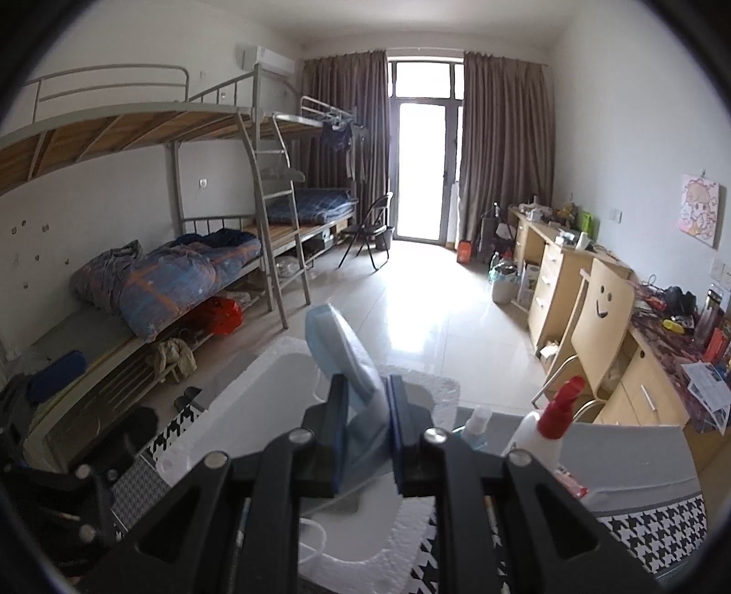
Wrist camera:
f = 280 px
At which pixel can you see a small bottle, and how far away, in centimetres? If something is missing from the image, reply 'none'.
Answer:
(477, 423), 23.0cm
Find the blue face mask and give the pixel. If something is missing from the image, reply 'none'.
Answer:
(352, 357)
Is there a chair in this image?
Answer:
Yes.
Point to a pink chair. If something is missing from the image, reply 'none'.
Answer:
none
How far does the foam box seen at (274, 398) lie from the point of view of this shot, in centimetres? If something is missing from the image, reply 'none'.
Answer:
22.8cm.
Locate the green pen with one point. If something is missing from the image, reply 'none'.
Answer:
none
